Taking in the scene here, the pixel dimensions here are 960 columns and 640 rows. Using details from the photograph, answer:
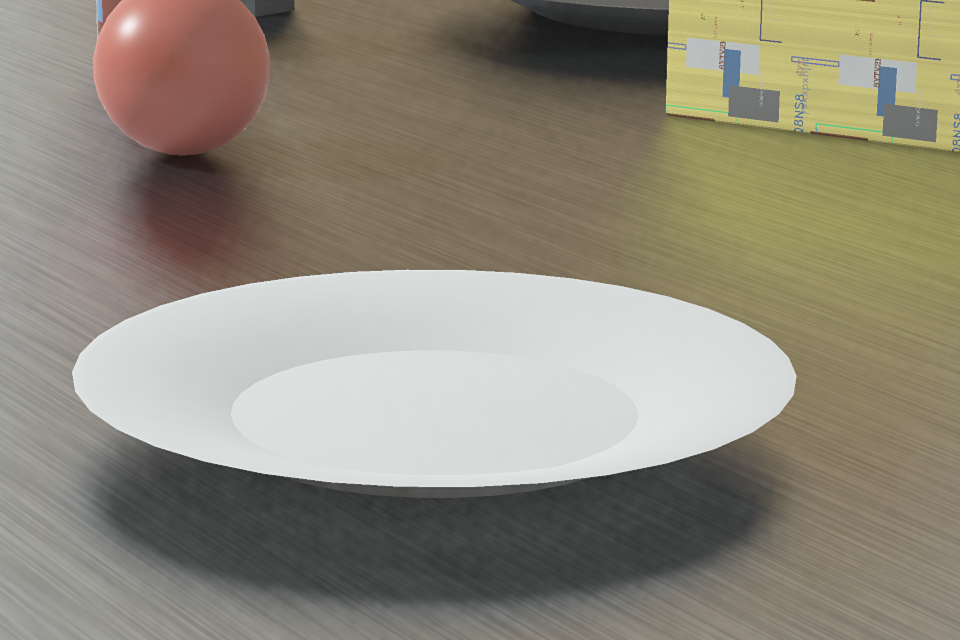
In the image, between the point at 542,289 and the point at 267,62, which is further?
the point at 267,62

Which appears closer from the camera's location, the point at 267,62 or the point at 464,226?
the point at 464,226

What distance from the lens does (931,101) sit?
1.044 metres

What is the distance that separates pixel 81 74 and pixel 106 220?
0.261m

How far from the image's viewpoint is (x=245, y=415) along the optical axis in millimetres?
713

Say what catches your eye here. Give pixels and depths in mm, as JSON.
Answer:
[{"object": "ball", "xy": [181, 72], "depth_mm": 986}]

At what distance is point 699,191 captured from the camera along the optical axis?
3.207 ft

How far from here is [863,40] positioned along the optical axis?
105.2cm

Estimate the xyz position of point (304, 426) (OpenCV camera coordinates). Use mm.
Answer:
(-46, 28, 704)

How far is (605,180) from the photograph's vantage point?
39.07 inches

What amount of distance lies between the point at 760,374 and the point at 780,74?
378 millimetres

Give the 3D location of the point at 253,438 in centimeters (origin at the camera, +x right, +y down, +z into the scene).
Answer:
(-5.9, 3.1, 69.5)

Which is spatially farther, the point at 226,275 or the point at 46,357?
the point at 226,275

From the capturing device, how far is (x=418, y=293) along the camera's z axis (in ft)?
2.603

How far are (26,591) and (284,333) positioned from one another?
17.8cm

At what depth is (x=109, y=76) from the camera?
997 millimetres

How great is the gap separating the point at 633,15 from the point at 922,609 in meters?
0.681

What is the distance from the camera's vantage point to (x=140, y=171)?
998 millimetres
